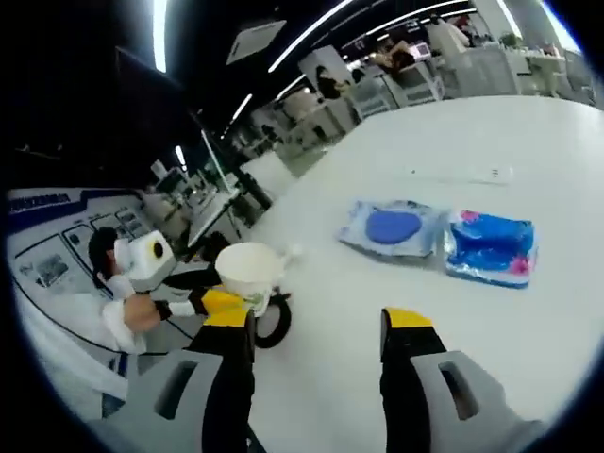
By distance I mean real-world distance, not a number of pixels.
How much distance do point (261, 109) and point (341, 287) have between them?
564.1 cm

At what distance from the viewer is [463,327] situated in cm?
15.2

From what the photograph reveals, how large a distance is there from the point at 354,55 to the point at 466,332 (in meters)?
3.983

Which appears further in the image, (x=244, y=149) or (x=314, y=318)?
(x=244, y=149)

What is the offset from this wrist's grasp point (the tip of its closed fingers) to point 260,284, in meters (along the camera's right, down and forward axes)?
(-0.068, 0.014, 0.076)

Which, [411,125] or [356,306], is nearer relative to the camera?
[356,306]

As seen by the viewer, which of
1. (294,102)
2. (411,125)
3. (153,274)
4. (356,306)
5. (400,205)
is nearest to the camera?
(153,274)

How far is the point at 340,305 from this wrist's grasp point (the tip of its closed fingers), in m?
0.174

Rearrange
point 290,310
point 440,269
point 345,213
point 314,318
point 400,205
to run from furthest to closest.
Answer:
point 345,213
point 400,205
point 290,310
point 314,318
point 440,269

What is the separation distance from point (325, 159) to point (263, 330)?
72.6 centimetres

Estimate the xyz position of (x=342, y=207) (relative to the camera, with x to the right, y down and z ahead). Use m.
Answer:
(0.072, -0.033, 0.485)

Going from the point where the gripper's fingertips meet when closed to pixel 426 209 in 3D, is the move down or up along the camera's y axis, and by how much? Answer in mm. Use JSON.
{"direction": "up", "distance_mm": 76}

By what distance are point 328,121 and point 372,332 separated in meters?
4.559

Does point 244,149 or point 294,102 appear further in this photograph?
point 244,149

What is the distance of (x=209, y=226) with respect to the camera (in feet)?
1.978

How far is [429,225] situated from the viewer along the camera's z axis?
27.7cm

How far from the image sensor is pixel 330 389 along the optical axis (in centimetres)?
18.3

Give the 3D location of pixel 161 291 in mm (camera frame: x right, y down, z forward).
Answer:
(-192, 89, 187)

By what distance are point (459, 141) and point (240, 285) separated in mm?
571

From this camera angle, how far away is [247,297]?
203 mm

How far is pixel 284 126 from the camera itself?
16.462ft

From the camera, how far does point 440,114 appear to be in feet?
1.827

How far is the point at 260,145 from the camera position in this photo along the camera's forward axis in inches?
201.67

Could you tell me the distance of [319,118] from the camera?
419.4 cm

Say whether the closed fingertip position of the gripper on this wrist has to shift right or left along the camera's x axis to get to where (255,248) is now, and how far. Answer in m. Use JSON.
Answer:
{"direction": "left", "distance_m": 0.082}

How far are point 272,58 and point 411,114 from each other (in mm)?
4860

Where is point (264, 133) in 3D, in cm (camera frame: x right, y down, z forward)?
(-133.0, -241.3, 503.1)
